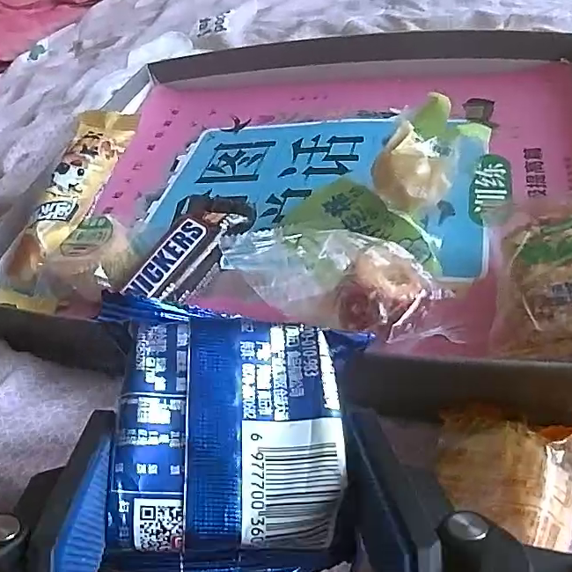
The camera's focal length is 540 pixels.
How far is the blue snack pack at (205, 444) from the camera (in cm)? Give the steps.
True size ≈ 4.7 cm
Edges: (114, 438), (344, 454)
Size in the image = √((344 − 114)² + (454 − 438)²) = 231 px
Distance from the camera = focal length × true size ÷ size in the image = 540 × 4.7 ÷ 231 = 11.0 cm
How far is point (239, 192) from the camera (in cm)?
27.2
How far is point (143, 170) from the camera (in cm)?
31.7
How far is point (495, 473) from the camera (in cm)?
12.5
